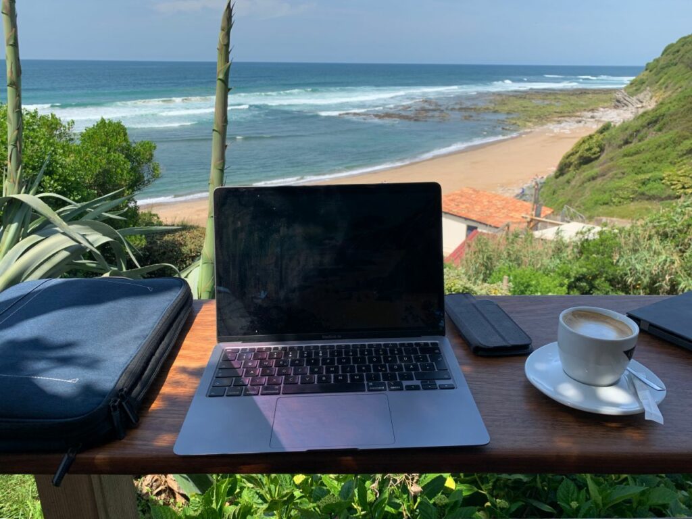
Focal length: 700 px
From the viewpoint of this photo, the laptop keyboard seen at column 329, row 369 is 80.6 centimeters away.
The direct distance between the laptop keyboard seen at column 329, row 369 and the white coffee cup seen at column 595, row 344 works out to 29.2 centimeters.
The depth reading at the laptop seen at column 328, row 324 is 87.2 centimeters.
